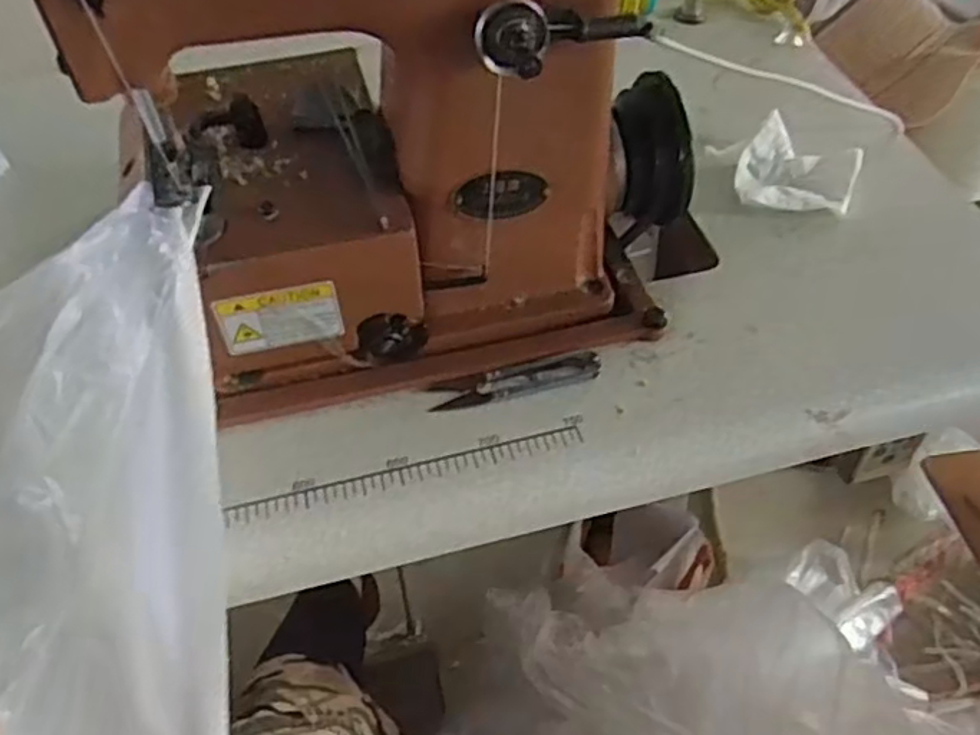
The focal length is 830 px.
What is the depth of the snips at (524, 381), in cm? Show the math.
Opposite edges: (428, 410), (599, 371)
Real span: about 10.4 cm
Apparent span = sqrt((599 - 428)^2 + (410 - 371)^2) = 175 px
Depth = focal length * real span / apparent span = 830 * 10.4 / 175 = 49.3 cm
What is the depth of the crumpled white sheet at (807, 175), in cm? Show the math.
Opposite edges: (740, 153), (853, 189)
Real span: about 8.6 cm
Apparent span = sqrt((853 - 740)^2 + (189 - 153)^2) = 119 px
Depth = focal length * real span / apparent span = 830 * 8.6 / 119 = 60.0 cm
